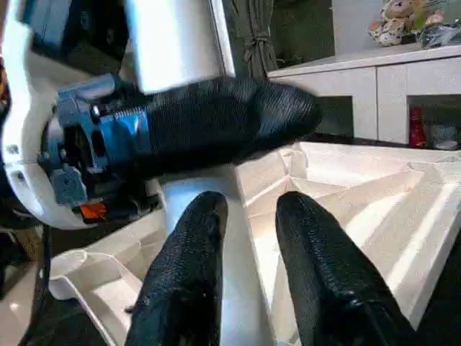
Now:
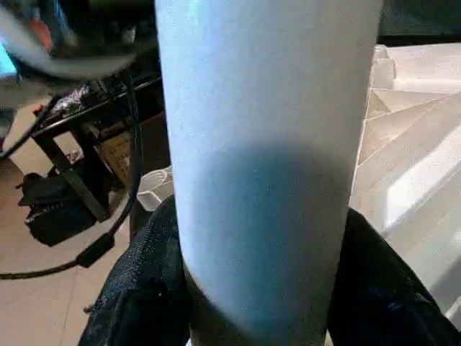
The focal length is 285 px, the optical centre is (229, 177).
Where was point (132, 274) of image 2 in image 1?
on the gripper
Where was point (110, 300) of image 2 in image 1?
on the gripper
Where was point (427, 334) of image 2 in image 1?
on the gripper
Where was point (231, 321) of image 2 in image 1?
out of view
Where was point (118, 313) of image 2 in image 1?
on the gripper
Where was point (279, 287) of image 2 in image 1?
out of view
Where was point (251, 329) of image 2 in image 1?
out of view
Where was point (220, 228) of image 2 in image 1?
out of view
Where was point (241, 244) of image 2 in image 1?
out of view
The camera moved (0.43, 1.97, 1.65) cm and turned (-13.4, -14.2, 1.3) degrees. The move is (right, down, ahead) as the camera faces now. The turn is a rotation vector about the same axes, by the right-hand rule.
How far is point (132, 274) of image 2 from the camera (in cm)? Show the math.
In image 1: it moves with the camera, so can't triangulate
Depth ≈ 6.4 cm
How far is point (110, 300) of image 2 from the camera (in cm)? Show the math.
In image 1: it moves with the camera, so can't triangulate
Depth ≈ 6.0 cm
